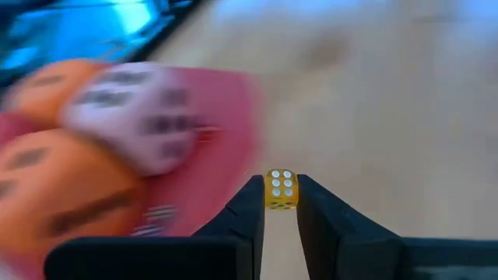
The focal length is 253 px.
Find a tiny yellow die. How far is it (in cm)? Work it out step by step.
Location: (281, 189)
Endpoints: (281, 169), (281, 210)
Apparent size = 210 - 169 = 41 px
Actual size: about 1.6 cm
Depth = focal length * actual size / apparent size = 253 * 1.6 / 41 = 9.9 cm
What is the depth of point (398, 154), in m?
0.212
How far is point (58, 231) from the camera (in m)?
0.154
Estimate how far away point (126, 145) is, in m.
0.183
